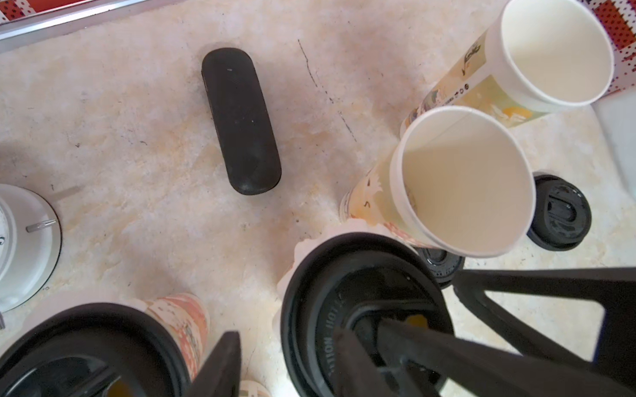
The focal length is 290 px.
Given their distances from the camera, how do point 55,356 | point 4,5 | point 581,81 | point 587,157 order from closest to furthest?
point 55,356, point 581,81, point 4,5, point 587,157

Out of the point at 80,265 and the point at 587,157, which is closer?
the point at 80,265

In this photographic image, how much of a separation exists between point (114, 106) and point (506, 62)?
371mm

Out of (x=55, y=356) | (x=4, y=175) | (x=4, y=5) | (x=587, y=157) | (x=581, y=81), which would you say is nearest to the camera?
(x=55, y=356)

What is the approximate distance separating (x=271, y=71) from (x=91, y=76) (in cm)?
21.0

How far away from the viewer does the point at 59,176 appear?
279 mm

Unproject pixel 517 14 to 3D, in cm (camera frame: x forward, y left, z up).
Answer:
(22.9, -14.7, 13.0)

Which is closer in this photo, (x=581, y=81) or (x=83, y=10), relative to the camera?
(x=581, y=81)

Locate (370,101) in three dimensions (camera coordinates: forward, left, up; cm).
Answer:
(37.7, -6.5, 11.7)

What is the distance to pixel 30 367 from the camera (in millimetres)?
107

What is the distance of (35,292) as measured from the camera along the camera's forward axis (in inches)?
10.08

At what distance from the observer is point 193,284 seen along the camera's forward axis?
29.5 centimetres

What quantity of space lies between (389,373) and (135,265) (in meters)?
0.262

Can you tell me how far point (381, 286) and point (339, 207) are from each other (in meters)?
0.200

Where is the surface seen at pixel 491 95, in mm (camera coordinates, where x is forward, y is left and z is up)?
(238, -132, 75)

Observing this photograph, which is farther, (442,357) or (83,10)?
(83,10)

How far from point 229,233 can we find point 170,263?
0.217 ft

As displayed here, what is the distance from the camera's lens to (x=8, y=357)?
0.370ft

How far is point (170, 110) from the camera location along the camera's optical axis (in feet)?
1.037

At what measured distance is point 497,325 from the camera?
0.557 feet

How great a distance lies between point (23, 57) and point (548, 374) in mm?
485

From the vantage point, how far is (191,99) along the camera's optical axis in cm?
32.4

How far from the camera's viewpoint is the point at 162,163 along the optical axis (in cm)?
30.5
